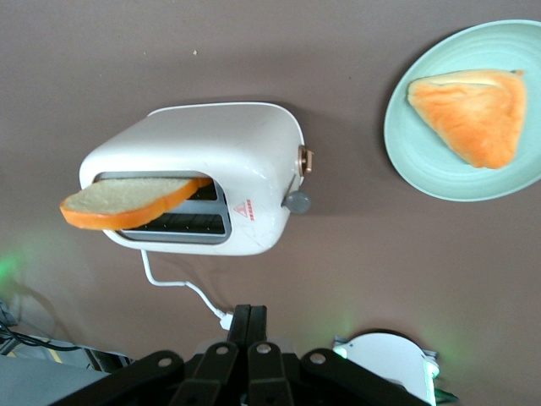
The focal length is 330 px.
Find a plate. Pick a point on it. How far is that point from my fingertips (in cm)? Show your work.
Where the fingertips would meet: pixel (253, 315), depth ≈ 15.5 cm
Plate: pixel (508, 44), depth ≈ 33.0 cm
Forward = object depth - fingertip depth = 33.0 - 15.5 = 17.5 cm
Right of the fingertips ≈ 24.9 cm
Down from the fingertips ≈ -21.6 cm
Total distance = √(forward² + right² + down²) = √(17.5² + 24.9² + (-21.6)²) = 37.3 cm
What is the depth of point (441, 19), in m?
0.34
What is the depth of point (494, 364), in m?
0.57
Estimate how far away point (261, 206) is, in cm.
31.0
